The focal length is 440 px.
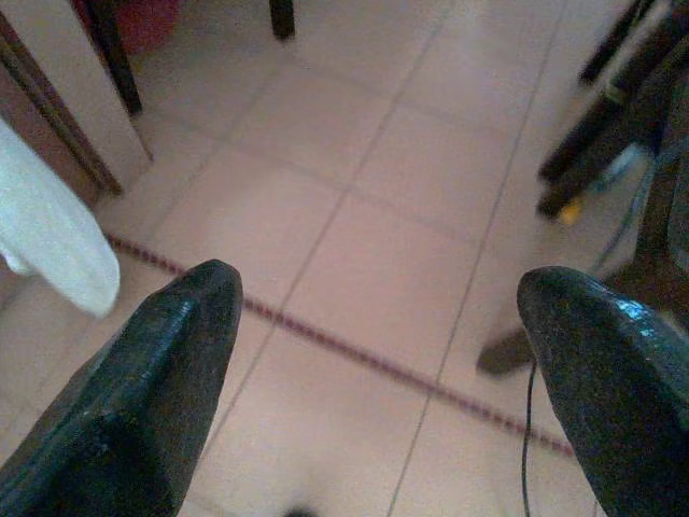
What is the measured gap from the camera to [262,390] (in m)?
0.705

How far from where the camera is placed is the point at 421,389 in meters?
0.716

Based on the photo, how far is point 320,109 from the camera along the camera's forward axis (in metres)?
0.934

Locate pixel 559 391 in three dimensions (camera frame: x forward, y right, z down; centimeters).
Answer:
(8.5, 4.2, 2.7)

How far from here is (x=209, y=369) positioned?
79 millimetres

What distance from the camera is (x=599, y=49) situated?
1000 mm

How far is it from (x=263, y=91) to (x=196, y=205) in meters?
0.303

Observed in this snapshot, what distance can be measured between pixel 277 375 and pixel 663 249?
557 millimetres

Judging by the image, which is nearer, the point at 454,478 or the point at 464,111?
the point at 454,478

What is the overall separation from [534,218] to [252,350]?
0.597 metres

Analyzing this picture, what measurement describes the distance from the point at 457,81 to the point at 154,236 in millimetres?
732

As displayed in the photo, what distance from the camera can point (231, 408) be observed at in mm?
691

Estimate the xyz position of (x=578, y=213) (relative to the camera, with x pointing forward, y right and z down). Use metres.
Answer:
(0.877, 0.474, -0.083)

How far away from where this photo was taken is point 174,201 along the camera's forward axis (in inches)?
32.82

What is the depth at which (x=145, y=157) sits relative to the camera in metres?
0.857

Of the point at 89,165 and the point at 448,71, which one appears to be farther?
the point at 448,71

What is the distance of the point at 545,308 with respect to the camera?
89 mm

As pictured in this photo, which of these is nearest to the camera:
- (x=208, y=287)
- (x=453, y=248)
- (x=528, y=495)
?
(x=208, y=287)

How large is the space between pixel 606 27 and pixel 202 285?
1.376 m

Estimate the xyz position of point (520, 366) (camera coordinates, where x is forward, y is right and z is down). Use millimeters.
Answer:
(638, 259, 165)

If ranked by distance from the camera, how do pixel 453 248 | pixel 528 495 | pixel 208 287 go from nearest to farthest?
pixel 208 287, pixel 528 495, pixel 453 248

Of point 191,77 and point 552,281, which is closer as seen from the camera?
point 552,281

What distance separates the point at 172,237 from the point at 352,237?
33.4cm
